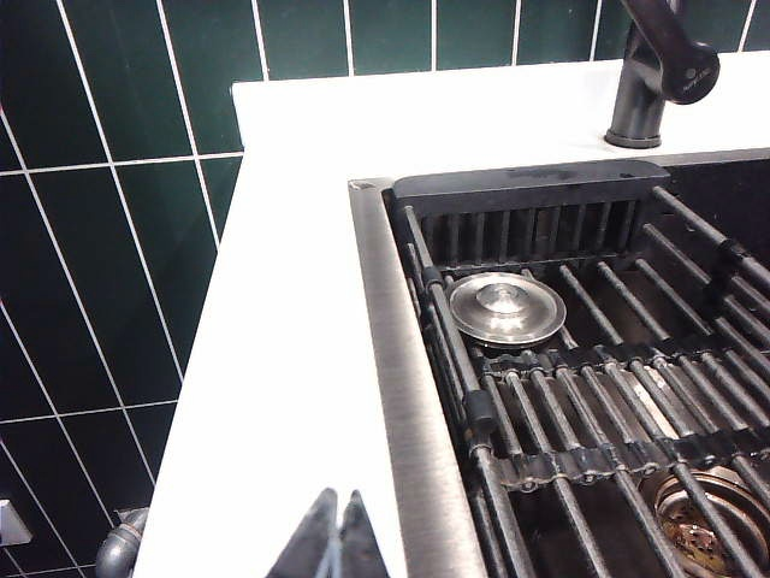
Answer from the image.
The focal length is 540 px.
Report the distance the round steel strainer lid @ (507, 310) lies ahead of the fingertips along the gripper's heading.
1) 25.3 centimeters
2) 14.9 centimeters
1
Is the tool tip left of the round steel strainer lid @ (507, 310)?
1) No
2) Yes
2
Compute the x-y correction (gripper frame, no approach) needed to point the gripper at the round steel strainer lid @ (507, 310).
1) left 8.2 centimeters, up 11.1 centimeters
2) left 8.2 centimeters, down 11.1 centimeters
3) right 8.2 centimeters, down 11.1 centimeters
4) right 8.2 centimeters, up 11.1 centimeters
3
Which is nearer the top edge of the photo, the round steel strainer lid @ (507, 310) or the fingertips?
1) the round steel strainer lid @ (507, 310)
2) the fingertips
1
